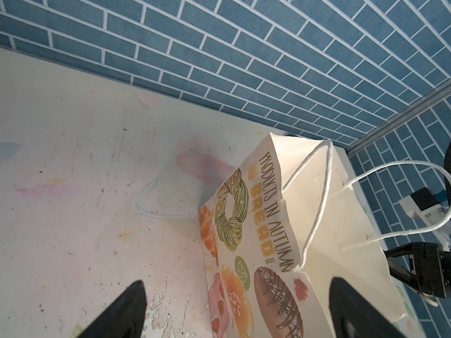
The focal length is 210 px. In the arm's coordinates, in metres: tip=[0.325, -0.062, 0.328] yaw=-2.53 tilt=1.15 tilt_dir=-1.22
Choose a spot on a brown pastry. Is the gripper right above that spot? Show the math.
Brown pastry: at (278, 306)
Where the gripper would land: (127, 317)
Error right in the image ≈ 0.105 m
Error up in the image ≈ 0.001 m
Image right, in the arm's axes = (cos(yaw), sin(yaw)) = (cos(-2.53), sin(-2.53)) = (-0.819, -0.574)
Image up, in the arm's axes = (-sin(yaw), cos(yaw)) = (0.574, -0.819)
Move = error right * image right + error up * image up = 0.105 * (-0.819, -0.574) + 0.001 * (0.574, -0.819) = (-0.085, -0.061) m
Goal = tip + move = (0.325, -0.062) + (-0.085, -0.061) = (0.240, -0.123) m
Distance to move = sqrt((-0.085)^2 + (-0.061)^2) = 0.105 m
Lined up (within 0.02 m)? 0.105 >= 0.02, so no
